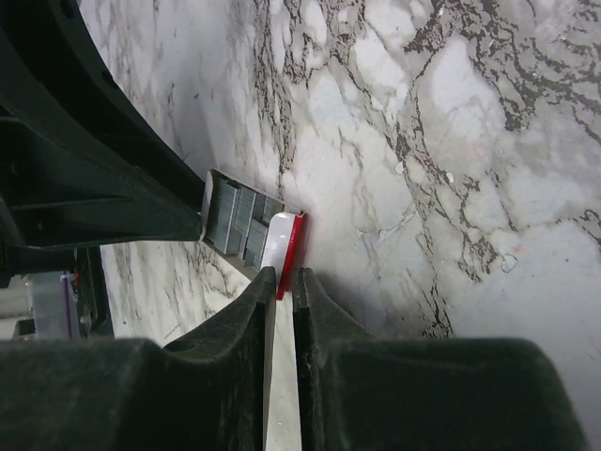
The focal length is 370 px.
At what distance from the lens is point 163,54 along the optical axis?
253 mm

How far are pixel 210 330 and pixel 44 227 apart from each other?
13.8 centimetres

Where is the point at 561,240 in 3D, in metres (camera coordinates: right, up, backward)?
(0.063, -0.003, -0.089)

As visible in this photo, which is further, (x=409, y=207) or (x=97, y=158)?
(x=97, y=158)

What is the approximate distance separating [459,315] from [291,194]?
0.273ft

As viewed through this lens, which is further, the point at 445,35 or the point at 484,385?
the point at 445,35

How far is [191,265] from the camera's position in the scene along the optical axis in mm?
231

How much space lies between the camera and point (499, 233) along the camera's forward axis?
0.10 m

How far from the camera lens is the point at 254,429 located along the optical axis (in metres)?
0.08

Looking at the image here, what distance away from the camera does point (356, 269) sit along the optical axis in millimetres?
135

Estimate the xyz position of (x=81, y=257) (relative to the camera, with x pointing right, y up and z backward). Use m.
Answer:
(-0.244, -0.034, -0.404)

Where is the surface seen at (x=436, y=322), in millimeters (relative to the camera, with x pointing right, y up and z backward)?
(41, -29, -113)

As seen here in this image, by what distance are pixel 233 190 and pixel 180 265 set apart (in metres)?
0.09

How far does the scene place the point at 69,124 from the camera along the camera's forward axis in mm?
149

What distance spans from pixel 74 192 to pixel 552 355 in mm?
188

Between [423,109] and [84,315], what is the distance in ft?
1.37

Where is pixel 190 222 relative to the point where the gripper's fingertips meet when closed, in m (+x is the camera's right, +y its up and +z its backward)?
(-0.047, 0.021, -0.030)

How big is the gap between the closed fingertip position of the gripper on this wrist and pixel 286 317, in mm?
27

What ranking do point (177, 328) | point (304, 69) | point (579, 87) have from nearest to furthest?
point (579, 87)
point (304, 69)
point (177, 328)

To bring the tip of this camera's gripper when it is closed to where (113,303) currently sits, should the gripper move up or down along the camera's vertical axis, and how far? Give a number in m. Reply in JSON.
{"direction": "down", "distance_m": 0.056}

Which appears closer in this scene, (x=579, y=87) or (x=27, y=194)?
(x=579, y=87)

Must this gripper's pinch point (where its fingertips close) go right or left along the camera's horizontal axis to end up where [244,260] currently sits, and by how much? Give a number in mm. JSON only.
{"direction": "left", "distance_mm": 21}

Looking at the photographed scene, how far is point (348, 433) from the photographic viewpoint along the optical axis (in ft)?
0.10

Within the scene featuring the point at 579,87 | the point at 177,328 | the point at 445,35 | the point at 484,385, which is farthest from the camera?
the point at 177,328

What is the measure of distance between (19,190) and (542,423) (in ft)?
0.64

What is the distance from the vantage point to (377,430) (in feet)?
0.10

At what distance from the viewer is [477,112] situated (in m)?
0.10
